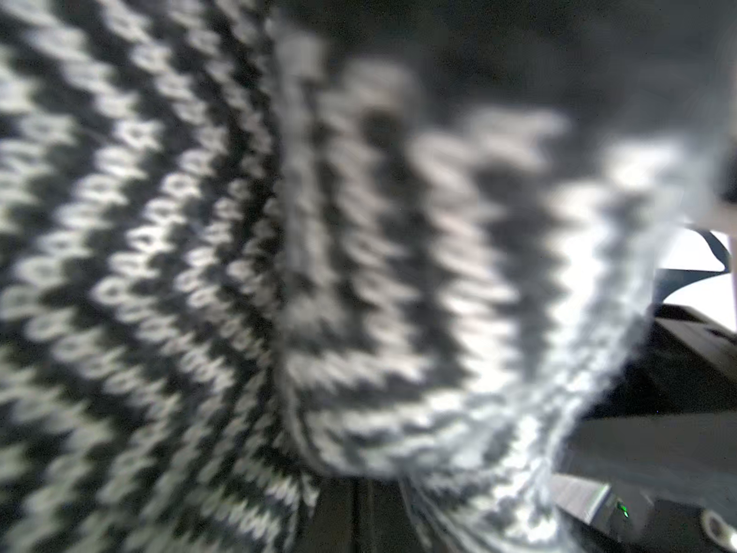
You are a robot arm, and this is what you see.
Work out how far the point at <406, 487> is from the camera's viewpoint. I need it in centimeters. Maybe 7.1 centimeters.
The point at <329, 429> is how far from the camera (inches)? The point at <329, 429> sits about 2.8 inches away.
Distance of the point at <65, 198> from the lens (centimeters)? Looks like 4.8 centimeters.
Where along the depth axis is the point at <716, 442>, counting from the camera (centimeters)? Roughly 7.7 centimeters.
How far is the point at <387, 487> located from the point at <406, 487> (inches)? I get 0.2 inches.
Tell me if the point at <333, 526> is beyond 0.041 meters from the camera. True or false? True.
